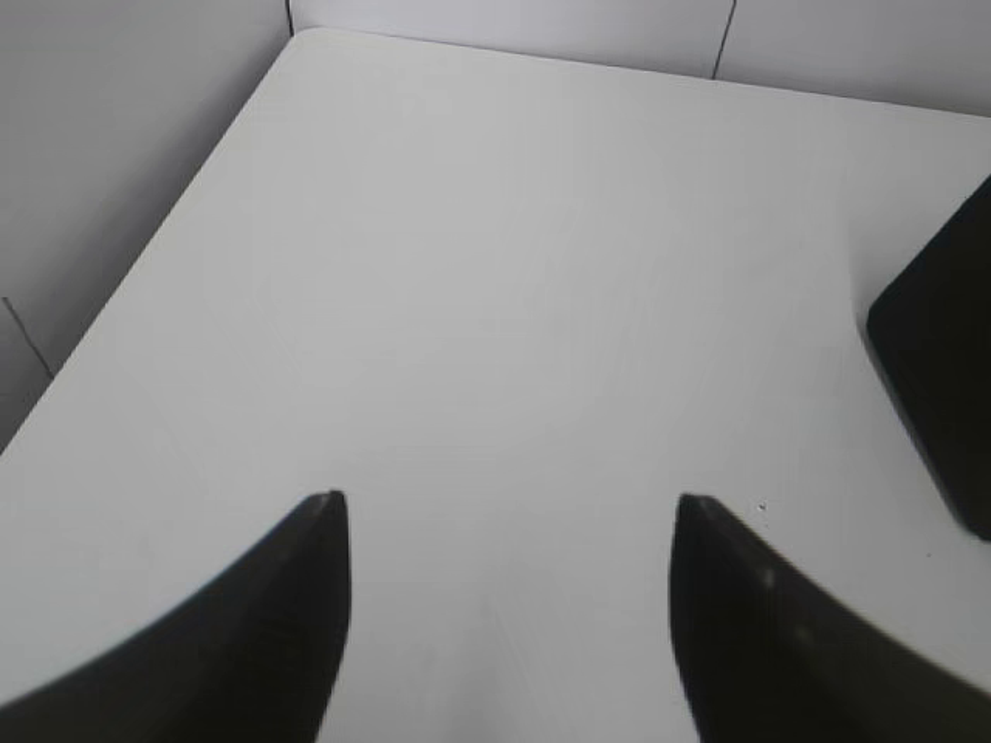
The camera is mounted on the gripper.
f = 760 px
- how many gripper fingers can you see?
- two
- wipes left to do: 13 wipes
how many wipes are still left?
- 13 wipes
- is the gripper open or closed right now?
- it's open
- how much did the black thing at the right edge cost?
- i can't tell its price from a photo.
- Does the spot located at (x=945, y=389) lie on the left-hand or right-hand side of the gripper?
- right
